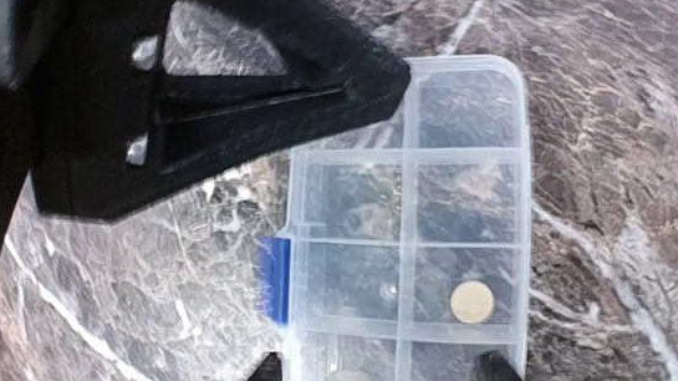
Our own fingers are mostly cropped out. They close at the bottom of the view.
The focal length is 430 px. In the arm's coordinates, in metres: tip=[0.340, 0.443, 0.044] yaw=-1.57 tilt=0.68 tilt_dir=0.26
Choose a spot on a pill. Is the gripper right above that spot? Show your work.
Pill: at (472, 299)
Going straight down, the gripper lands at: (403, 346)
Offset right in the image ≈ 0.021 m
Offset up in the image ≈ 0.015 m
Image right, in the arm's axes = (cos(yaw), sin(yaw)) = (cos(-1.57), sin(-1.57)) = (0.001, -1.000)
Image up, in the arm's axes = (-sin(yaw), cos(yaw)) = (1.000, 0.001)
Move = offset right * image right + offset up * image up = 0.021 * (0.001, -1.000) + 0.015 * (1.000, 0.001) = (0.015, -0.021) m
Goal = tip + move = (0.340, 0.443) + (0.015, -0.021) = (0.355, 0.422) m
Distance to move = sqrt(0.015^2 + (-0.021)^2) = 0.026 m
Lined up (within 0.02 m)? 0.026 >= 0.02, so no
